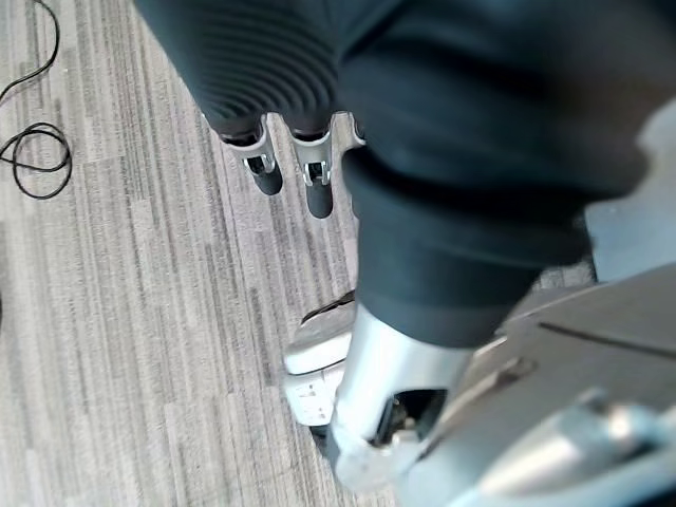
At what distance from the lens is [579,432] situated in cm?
8.7

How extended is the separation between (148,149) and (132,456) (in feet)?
1.786

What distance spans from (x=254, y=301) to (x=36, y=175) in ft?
1.478

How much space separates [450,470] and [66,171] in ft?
2.507

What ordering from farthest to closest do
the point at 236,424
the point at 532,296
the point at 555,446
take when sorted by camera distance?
the point at 236,424
the point at 532,296
the point at 555,446

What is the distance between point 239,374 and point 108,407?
23.9cm

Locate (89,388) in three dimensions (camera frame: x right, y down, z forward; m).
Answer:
(-0.453, 0.204, 0.584)

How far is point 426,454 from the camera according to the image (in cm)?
7.9

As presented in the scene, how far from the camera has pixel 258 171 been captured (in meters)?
0.176

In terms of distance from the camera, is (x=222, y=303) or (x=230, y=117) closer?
(x=230, y=117)

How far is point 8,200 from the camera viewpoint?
58.7 cm

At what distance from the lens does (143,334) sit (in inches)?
23.06

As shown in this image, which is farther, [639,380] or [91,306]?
[91,306]

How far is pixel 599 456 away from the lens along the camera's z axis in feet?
0.278

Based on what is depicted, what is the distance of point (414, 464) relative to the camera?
78 millimetres

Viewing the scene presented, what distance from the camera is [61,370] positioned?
584mm

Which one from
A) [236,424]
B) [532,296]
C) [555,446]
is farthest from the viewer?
[236,424]

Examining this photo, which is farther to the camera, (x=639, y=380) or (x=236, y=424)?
(x=236, y=424)

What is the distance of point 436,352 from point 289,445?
604mm

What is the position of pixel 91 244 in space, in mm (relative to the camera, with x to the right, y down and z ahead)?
(-451, -50, 587)

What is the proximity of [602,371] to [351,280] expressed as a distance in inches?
19.23

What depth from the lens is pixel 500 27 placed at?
3.7 cm

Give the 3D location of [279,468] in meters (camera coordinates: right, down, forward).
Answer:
(-0.116, 0.342, 0.580)
